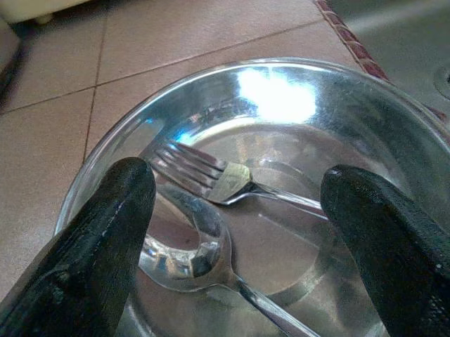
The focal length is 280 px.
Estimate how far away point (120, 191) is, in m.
0.08
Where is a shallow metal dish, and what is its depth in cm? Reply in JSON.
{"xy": [291, 119], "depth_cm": 16.4}
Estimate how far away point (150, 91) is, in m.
0.22
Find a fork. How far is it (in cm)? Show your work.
Position in the image: (222, 182)
Opposite edges: (234, 201), (246, 166)
Size in pixels = √((246 - 234)² + (201 - 166)²) = 37 px
True size ≈ 2.1 cm
Distance from the camera = focal length · true size / size in pixels = 280 · 2.1 / 37 = 15.9 cm
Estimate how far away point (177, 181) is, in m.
0.16
